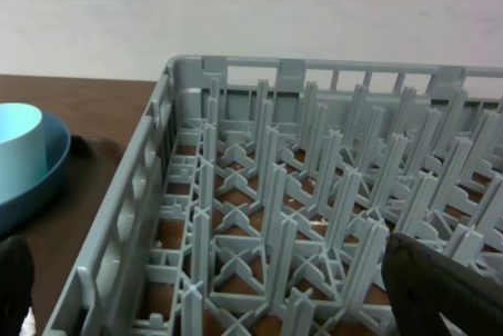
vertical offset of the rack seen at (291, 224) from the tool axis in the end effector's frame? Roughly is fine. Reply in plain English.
The gripper's vertical error to the rack seen at (291, 224), expressed in its own frame, is 3 inches down.
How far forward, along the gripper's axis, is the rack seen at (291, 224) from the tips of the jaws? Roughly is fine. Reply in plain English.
Along the tool axis, the rack seen at (291, 224) sits beyond the tool tip by 4 inches.
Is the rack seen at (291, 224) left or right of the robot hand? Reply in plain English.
Measured against the claw, the rack seen at (291, 224) lies right.
